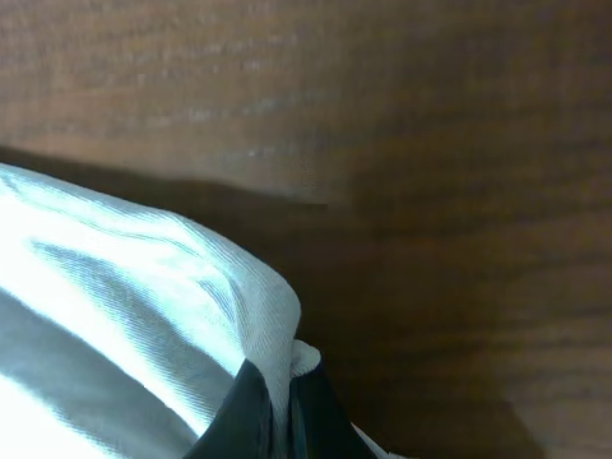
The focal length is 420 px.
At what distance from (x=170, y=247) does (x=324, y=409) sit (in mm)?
54

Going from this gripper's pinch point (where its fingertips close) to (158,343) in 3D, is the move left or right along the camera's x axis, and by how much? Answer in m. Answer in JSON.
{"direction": "left", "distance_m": 0.031}

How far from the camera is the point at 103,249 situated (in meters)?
0.102

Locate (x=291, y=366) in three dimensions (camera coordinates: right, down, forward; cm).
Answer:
(-0.3, 2.7, 8.1)

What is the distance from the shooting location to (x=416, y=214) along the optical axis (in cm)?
9.0

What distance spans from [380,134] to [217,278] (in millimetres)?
49

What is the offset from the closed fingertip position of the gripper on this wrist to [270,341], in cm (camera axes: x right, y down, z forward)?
(-0.2, -1.1, -0.8)

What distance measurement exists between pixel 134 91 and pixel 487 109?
0.080 metres

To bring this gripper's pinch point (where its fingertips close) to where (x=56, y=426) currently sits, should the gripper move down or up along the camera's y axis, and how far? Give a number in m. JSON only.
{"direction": "down", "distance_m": 0.019}

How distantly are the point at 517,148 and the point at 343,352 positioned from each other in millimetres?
58

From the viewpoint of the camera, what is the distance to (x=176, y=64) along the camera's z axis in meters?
0.095

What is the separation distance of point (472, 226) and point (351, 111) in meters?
0.035

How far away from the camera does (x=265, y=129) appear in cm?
9.3

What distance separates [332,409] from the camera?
6.7 centimetres

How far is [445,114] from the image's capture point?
0.086 meters

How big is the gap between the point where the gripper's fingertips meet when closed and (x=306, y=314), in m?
0.016

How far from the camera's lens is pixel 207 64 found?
0.093m

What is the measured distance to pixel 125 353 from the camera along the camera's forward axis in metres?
0.103

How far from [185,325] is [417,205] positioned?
0.203ft

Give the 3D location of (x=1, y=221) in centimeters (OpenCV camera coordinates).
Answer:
(-8.2, -0.2, 10.6)

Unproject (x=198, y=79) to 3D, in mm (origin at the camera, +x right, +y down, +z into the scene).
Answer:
(-25, -35, 94)

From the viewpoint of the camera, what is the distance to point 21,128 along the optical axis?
0.346 ft
